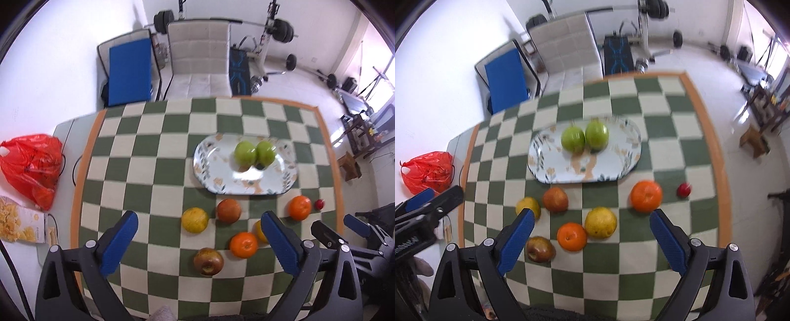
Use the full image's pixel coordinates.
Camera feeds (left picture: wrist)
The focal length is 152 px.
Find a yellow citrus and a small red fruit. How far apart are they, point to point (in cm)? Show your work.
Yellow citrus: pixel (194, 220), depth ≈ 28.9 cm
Small red fruit: pixel (320, 203), depth ≈ 31.1 cm
Gap across the image ≈ 34.3 cm
Depth gap = 31.1 - 28.9 = 2.2 cm
Total distance = √(gap across the image² + depth gap²) = √(34.3² + 2.2²) = 34.4 cm
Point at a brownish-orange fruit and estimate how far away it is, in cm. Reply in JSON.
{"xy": [228, 211], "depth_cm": 29.2}
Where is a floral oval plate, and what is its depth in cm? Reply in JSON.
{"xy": [210, 167], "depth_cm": 37.0}
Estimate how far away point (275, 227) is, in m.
0.088
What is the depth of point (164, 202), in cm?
35.3
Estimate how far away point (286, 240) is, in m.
0.074
